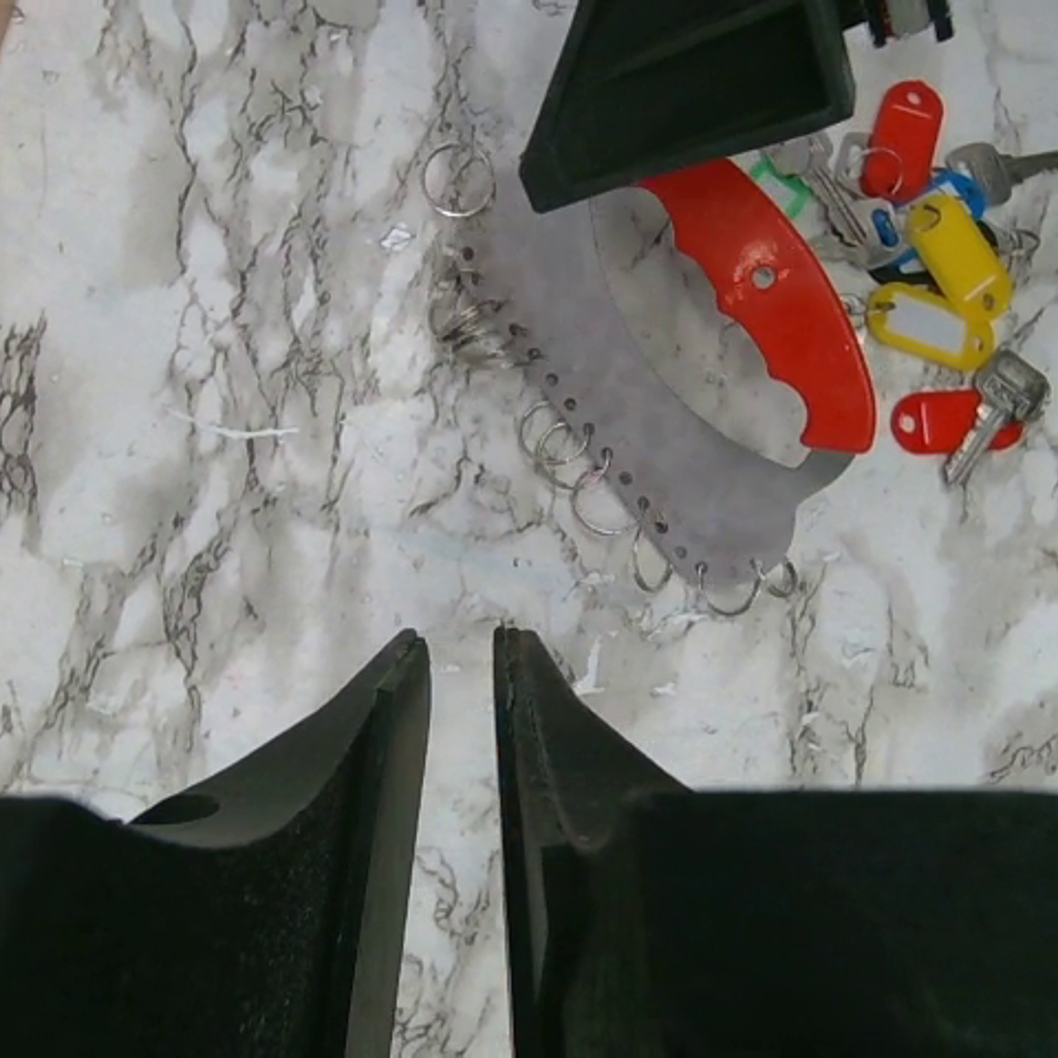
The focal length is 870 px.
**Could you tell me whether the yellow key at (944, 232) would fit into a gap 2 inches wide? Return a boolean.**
true

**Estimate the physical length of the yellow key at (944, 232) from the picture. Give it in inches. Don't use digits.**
two inches

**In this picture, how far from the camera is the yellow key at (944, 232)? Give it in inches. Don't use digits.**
twelve inches

